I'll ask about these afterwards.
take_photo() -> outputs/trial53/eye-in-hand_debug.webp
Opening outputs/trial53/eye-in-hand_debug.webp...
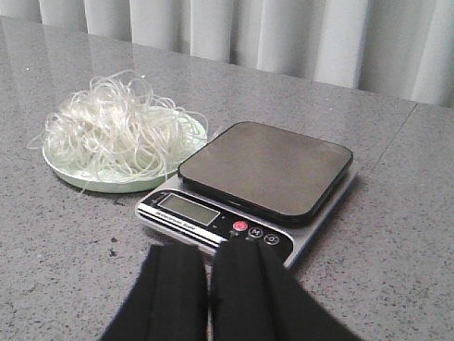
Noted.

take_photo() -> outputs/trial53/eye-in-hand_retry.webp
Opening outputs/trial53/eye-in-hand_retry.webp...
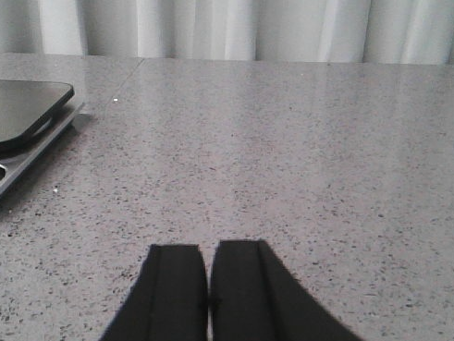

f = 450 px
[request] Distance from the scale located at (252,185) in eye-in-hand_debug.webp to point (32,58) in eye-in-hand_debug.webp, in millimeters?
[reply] Around 597 millimeters
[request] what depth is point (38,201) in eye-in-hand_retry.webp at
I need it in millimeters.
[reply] Around 307 millimeters
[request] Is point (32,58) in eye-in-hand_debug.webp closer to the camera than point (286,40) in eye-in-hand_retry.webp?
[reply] No
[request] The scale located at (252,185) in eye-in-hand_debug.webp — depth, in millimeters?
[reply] Around 416 millimeters
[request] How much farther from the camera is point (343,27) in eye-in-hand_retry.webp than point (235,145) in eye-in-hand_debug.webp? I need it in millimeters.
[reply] 191 millimeters
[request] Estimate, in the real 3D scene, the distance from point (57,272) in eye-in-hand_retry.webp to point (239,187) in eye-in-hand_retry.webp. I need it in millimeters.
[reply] Around 143 millimeters
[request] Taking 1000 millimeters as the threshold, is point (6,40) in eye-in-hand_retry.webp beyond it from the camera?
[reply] No
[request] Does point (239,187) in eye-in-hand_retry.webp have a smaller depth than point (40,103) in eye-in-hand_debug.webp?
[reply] Yes
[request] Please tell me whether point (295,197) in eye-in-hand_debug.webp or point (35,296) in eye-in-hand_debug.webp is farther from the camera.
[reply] Point (295,197) in eye-in-hand_debug.webp
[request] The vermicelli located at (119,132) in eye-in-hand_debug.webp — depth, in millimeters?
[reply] Around 454 millimeters
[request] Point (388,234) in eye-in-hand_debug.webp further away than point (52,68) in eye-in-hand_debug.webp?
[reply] No
